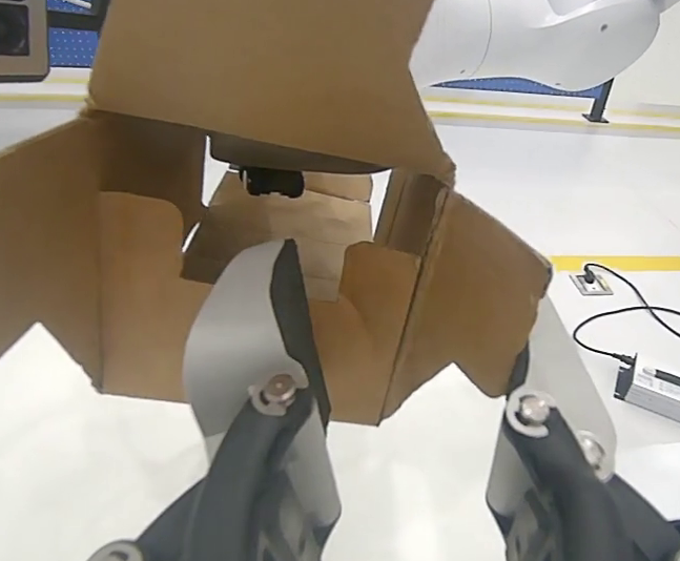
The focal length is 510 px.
farther from lens, the carton near [263, 44] or pixel [80, 219] ... Pixel [80, 219].
depth at pixel [530, 157] ... 100.4 inches.
sensor-to-pixel [7, 26] distance ... 6.9 inches.
farther of pixel [140, 475] and pixel [627, 315] ... Pixel [627, 315].
pixel [135, 49] z distance from camera ... 3.1 inches.
